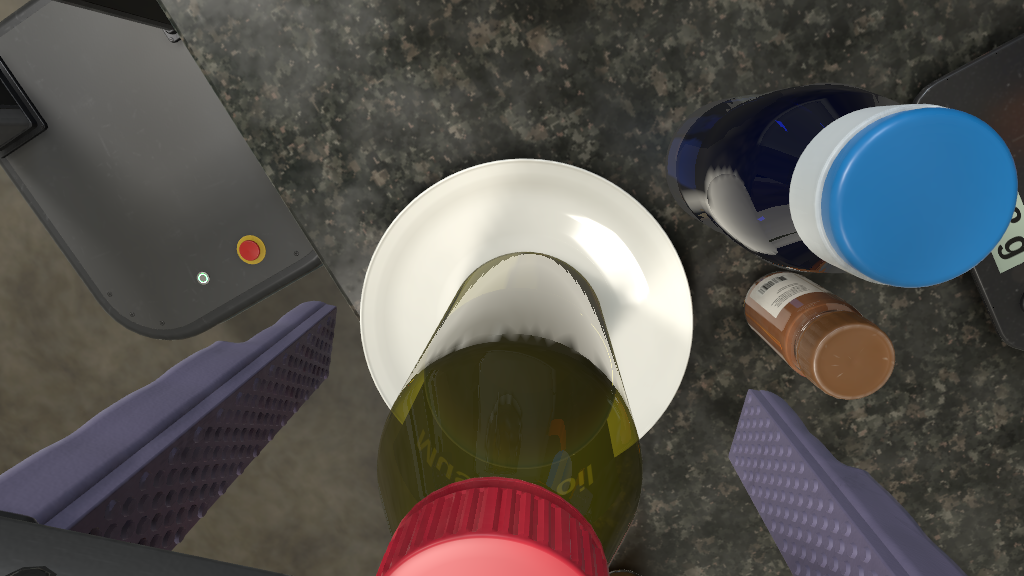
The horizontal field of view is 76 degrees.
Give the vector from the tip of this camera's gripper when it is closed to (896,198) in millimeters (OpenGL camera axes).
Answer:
(97, 54, 27)

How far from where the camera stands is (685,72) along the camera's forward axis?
37.4 cm

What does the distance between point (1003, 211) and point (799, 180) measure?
5.2cm

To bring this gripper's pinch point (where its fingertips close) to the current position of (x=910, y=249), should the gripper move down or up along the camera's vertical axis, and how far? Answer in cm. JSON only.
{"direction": "up", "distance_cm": 4.0}

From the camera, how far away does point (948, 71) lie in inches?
14.40

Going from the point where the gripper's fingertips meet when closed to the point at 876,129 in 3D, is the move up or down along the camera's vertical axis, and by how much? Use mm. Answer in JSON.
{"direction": "up", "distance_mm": 72}

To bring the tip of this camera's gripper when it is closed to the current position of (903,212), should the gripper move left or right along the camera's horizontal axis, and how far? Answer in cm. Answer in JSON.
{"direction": "right", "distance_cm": 9.9}

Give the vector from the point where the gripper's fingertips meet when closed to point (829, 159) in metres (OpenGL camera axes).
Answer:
(0.083, 0.066, 0.019)

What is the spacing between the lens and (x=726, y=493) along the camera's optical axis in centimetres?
43.3

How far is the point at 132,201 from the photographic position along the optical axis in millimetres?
1058

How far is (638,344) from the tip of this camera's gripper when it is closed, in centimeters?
20.9

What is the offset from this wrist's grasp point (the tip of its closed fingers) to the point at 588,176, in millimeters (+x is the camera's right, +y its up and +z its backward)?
(36, 92, -165)

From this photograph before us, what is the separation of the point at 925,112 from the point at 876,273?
0.04 m

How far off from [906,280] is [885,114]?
1.84 inches

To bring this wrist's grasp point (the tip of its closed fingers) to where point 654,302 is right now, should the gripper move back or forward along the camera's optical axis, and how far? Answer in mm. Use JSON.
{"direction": "forward", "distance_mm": 188}

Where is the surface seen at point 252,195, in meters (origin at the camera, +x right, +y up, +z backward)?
(-0.412, 0.147, -1.045)

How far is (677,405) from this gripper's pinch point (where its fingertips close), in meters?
0.24

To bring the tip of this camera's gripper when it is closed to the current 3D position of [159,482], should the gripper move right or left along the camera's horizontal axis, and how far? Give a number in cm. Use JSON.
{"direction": "left", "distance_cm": 6.6}

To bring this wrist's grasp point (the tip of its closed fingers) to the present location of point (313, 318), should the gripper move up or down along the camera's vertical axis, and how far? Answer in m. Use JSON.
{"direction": "up", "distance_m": 0.021}

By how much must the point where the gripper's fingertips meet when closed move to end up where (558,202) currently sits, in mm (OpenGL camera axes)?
(20, 79, -178)
